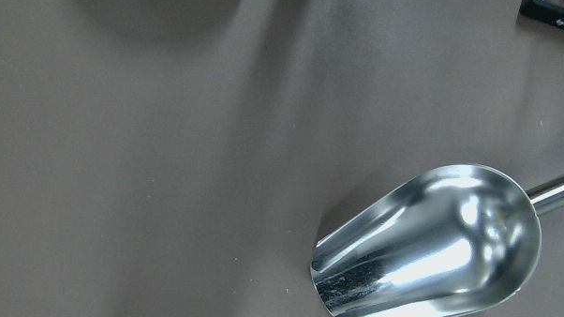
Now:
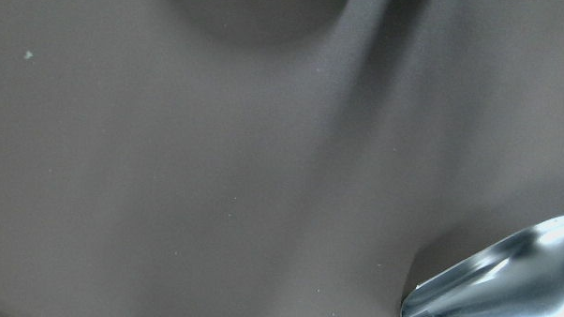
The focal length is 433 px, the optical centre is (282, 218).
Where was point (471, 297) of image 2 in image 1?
[370, 251]
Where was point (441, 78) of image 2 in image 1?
[330, 60]
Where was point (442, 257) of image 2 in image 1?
[345, 219]
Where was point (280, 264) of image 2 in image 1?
[199, 238]
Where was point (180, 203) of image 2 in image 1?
[103, 188]
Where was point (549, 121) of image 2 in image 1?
[428, 90]
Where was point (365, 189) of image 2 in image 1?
[271, 163]
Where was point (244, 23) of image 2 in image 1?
[150, 24]
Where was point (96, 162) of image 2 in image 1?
[23, 158]
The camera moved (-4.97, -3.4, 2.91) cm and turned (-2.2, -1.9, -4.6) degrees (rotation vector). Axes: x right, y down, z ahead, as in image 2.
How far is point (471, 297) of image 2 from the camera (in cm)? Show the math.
Same point in image 1: (370, 251)
Lens distortion: small
Without the rotation = (370, 251) rotated by (2.2, 1.9, 4.6) degrees = (383, 242)
Disparity in x = 383 - 471 = -88 px
Pixels from centre = 383 - 282 = 101 px
Depth = (focal length · move right - pixels from centre · move ahead) / disparity = (433 · (-4.97) - 101 · 2.91) / (-88) = (-2152.01 - 293.91) / (-88) = -2445.92 / (-88) = 27.8 cm
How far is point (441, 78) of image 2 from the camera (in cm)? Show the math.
Same point in image 1: (330, 60)
Lens distortion: small
Without the rotation = (330, 60) rotated by (2.2, 1.9, 4.6) degrees = (359, 45)
Disparity in x = 359 - 441 = -82 px
Pixels from centre = 359 - 282 = 77 px
Depth = (focal length · move right - pixels from centre · move ahead) / disparity = (433 · (-4.97) - 77 · 2.91) / (-82) = (-2152.01 - 224.07) / (-82) = -2376.08 / (-82) = 29.0 cm
